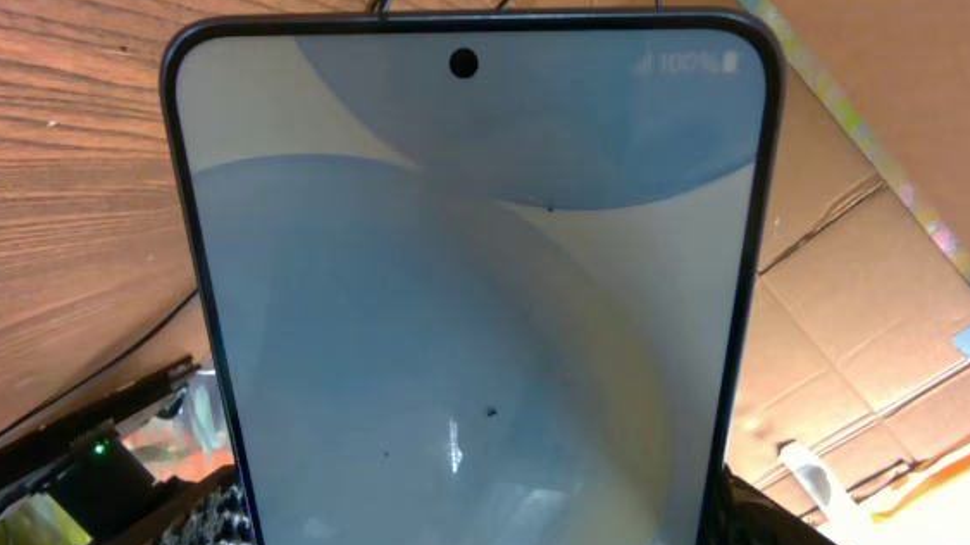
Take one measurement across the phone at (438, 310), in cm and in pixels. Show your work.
True size: about 7.5 cm
Edge pixels: (205, 313), (746, 307)
Size in the image = sqrt((746 - 205)^2 + (313 - 307)^2) = 541 px
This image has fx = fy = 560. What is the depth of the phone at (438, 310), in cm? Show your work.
Distance = focal length * true size / size in the image = 560 * 7.5 / 541 = 7.8 cm
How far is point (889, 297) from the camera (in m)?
0.84
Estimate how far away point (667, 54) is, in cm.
6.5
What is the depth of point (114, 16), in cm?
17.7
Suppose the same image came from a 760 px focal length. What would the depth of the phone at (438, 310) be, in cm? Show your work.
Distance = focal length * true size / size in the image = 760 * 7.5 / 541 = 10.5 cm
